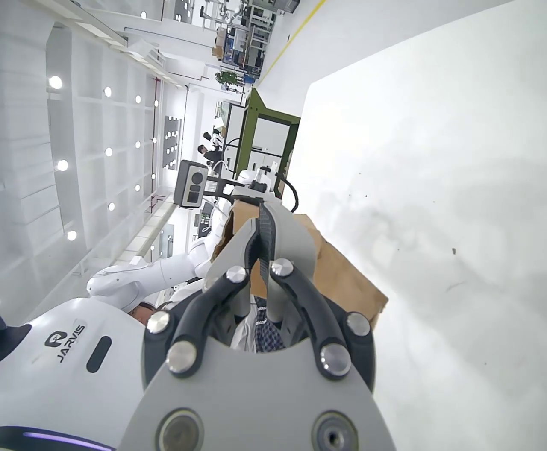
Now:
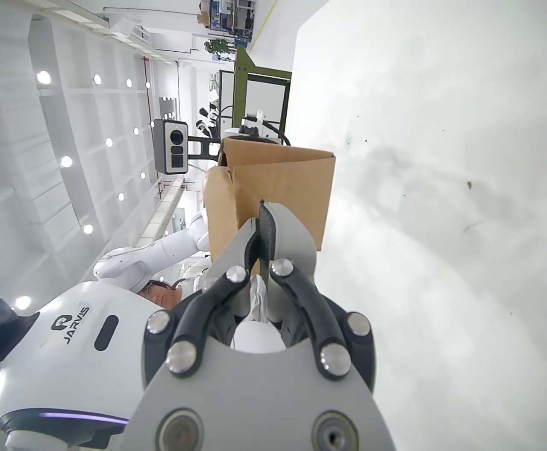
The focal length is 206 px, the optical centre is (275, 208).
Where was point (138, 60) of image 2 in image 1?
[150, 79]
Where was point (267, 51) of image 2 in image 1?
[274, 89]
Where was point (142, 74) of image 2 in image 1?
[152, 93]
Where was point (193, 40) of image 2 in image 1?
[205, 69]
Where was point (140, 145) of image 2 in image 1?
[139, 159]
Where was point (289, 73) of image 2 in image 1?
[297, 118]
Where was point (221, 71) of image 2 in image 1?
[231, 104]
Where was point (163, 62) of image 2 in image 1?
[174, 84]
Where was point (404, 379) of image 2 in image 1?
[390, 419]
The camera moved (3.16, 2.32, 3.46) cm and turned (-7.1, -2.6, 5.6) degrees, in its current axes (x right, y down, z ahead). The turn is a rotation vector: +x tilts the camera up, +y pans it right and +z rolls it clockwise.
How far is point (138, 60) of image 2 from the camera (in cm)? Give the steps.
In image 1: (150, 79)
Lens distortion: too large to triangulate
Depth ~ 407.9 cm
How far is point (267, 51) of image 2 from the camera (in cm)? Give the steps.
In image 1: (274, 89)
Lens distortion: small
Corrected for the turn = (274, 89) rotated by (7.1, 2.6, -5.6) degrees = (270, 53)
Disparity in x = 270 - 267 = 3 px, too small to triangulate
Depth ~ 268.6 cm
